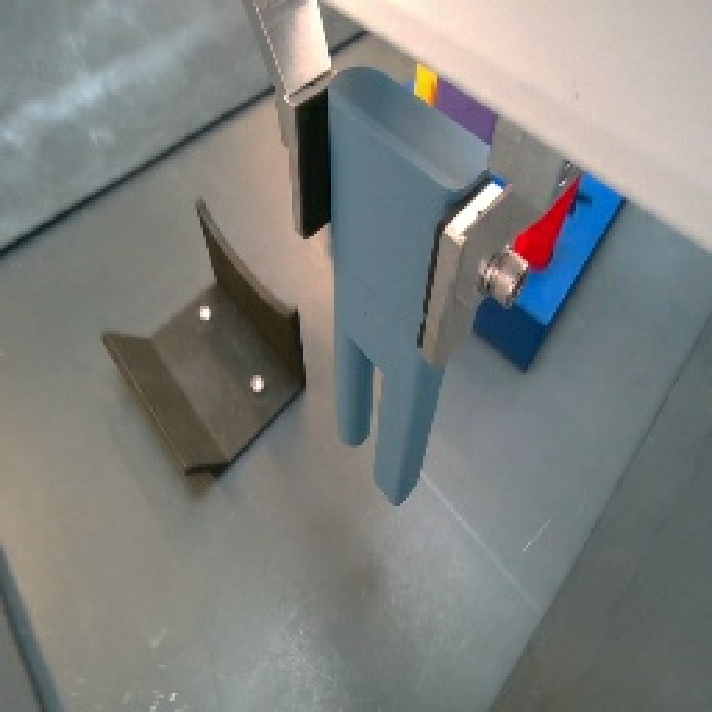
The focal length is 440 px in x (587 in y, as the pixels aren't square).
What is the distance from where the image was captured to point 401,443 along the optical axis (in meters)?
0.19

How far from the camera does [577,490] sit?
319mm

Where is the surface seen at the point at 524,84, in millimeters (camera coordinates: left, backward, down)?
(-29, -71, -34)

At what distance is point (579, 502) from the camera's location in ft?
1.04

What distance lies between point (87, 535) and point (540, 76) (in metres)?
0.34

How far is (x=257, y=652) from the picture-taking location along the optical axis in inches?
10.75

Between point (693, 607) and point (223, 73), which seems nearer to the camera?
point (693, 607)

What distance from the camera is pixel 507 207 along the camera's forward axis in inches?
3.93

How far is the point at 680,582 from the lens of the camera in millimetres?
242

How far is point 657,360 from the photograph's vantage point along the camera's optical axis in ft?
1.22

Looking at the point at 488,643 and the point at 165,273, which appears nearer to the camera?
the point at 488,643

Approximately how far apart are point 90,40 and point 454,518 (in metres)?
0.50

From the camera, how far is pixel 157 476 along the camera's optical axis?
1.062ft

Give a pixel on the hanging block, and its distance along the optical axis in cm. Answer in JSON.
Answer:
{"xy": [209, 365], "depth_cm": 35.9}

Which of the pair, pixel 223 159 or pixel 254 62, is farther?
pixel 254 62

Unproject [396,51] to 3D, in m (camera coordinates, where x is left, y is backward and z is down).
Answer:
(-0.066, -0.589, -0.314)

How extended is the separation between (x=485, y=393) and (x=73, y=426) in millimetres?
330

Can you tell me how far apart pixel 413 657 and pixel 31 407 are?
32.6 cm
